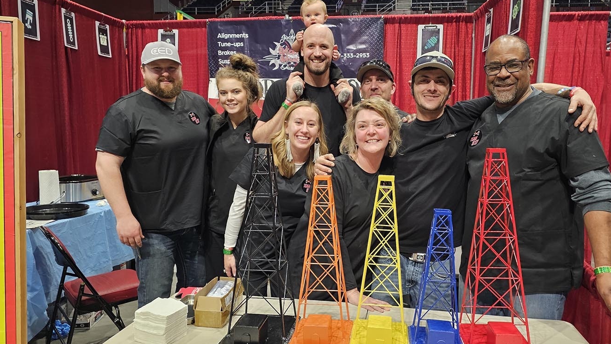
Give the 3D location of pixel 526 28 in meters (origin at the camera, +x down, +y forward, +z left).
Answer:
(-0.90, 2.41, -1.38)

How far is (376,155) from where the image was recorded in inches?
66.1

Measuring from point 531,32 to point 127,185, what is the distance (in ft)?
8.10

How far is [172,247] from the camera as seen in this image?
2.22m

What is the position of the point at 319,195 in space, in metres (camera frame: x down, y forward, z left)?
(0.10, 1.62, -0.06)

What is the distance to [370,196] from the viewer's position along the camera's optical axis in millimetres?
1650

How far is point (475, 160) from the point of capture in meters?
1.66

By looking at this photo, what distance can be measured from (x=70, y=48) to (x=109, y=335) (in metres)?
3.02

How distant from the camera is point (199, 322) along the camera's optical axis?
1458 millimetres

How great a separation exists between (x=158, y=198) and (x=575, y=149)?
193cm

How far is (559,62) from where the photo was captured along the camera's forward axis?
4.25 meters

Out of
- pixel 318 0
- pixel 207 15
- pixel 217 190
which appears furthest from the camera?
pixel 207 15

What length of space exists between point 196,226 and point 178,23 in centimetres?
372

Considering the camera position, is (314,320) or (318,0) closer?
(314,320)

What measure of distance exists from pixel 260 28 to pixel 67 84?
2176 mm

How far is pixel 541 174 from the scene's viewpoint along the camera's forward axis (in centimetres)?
153

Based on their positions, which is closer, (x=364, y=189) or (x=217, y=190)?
(x=364, y=189)

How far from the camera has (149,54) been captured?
7.08 feet

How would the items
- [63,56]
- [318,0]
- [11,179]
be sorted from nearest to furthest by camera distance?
[11,179] → [318,0] → [63,56]

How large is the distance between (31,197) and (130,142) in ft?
8.69

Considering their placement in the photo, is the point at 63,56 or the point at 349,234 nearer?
the point at 349,234

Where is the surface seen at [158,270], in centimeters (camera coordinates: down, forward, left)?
(52, 218, 77)

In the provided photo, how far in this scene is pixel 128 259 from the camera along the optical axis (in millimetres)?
3762
